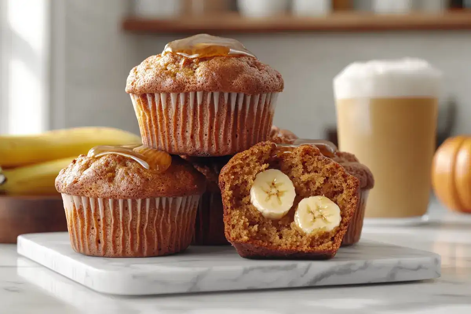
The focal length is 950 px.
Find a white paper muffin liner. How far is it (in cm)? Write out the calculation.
Pixel: (204, 121)
Endpoints: (139, 122), (271, 121)
Span in the image = √((271 − 139)² + (122 − 121)²) = 132 px
Physical span ≈ 6.9 cm
Distance from the camera = focal length × physical span / span in the image = 950 × 6.9 / 132 = 49.7 cm
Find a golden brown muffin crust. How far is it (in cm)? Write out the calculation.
Pixel: (203, 75)
Endpoints: (128, 75), (281, 77)
Span in the image = √((281 − 128)² + (77 − 75)²) = 153 px
Physical span ≈ 7.8 cm
Distance from the camera = focal length × physical span / span in the image = 950 × 7.8 / 153 = 48.4 cm
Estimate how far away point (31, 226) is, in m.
0.565
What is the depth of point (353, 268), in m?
0.450
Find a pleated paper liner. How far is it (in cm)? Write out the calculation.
Pixel: (130, 225)
Endpoints: (68, 226), (194, 225)
Span in the image = √((194 − 68)² + (226 − 225)²) = 126 px
Physical span ≈ 6.4 cm
Distance from the camera = focal length × physical span / span in the image = 950 × 6.4 / 126 = 48.3 cm
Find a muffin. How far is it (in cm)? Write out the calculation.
Pixel: (203, 97)
Endpoints: (131, 97), (277, 97)
Span in the image = 277 − 131 = 146 px
Physical span ≈ 7.5 cm
Distance from the camera = focal length × physical span / span in the image = 950 × 7.5 / 146 = 48.8 cm
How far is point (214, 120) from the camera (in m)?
0.492
